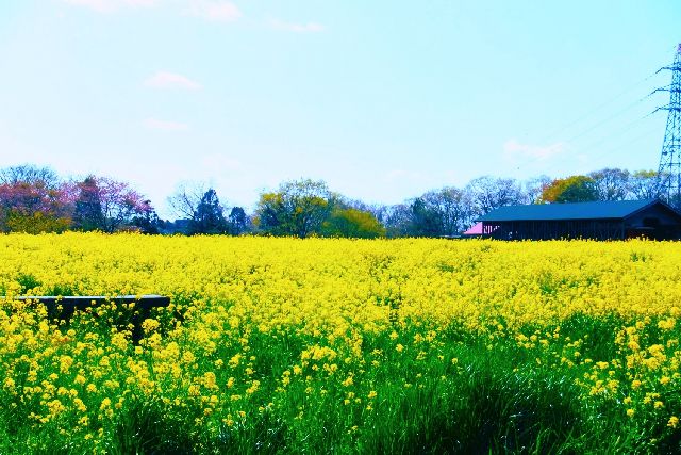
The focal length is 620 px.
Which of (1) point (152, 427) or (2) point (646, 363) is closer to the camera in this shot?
(1) point (152, 427)

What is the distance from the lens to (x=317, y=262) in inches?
734

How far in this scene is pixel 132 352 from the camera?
871 centimetres

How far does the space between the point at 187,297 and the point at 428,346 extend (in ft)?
19.9

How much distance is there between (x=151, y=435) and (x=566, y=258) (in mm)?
18088

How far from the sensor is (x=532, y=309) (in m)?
11.1

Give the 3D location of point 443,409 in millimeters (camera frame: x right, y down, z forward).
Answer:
(836, 1482, 5020)

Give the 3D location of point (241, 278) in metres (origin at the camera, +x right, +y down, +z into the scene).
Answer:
(-2.52, 1.29, 15.61)

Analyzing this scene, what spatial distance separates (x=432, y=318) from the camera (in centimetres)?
1063

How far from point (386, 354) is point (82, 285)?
328 inches

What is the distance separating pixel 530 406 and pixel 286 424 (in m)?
2.07

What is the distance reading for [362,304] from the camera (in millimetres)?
11477

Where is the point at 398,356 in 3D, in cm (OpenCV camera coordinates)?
(76, 169, 807)

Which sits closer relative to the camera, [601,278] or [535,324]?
[535,324]

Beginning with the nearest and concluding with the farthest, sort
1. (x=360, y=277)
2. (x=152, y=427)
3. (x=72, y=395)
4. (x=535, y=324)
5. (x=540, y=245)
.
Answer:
(x=152, y=427)
(x=72, y=395)
(x=535, y=324)
(x=360, y=277)
(x=540, y=245)

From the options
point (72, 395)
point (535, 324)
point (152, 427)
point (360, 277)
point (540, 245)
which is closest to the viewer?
point (152, 427)

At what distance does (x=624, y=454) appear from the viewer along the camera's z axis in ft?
15.7

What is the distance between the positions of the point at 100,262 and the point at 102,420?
13214 mm

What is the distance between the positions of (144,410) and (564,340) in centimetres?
731

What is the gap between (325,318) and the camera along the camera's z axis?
10.1 metres

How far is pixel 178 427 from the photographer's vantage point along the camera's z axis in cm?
479

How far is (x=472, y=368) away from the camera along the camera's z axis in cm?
589

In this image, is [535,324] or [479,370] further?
[535,324]
